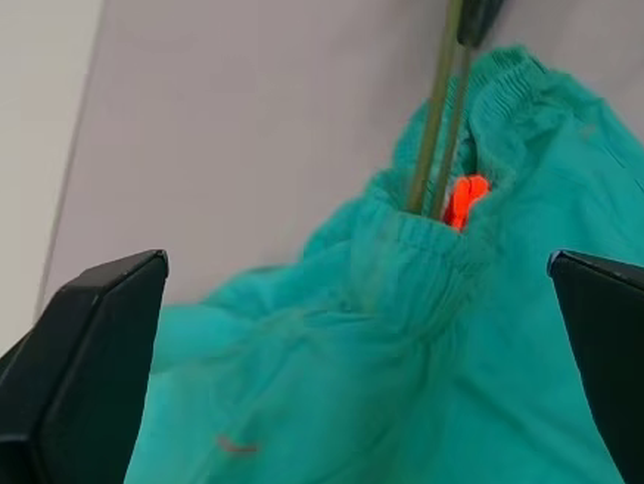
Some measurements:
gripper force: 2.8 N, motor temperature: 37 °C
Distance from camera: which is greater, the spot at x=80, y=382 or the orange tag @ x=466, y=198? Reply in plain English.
The orange tag @ x=466, y=198 lies farther out.

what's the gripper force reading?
2.8 N

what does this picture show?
a teal piece of clothing with a gathered elastic band lies on a pale surface, with two thin rods reaching into it and dark gripper fingers at the sides.

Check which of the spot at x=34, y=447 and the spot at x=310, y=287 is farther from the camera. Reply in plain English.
Farther: the spot at x=310, y=287

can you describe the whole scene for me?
a crumpled teal garment is spread over a plain pale surface, with a bright orange bit showing at its gathered opening. two thin rods come down from the top into that opening. dark gripper fingers poke in from the left and right edges.

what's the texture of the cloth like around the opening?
gathered and wrinkled

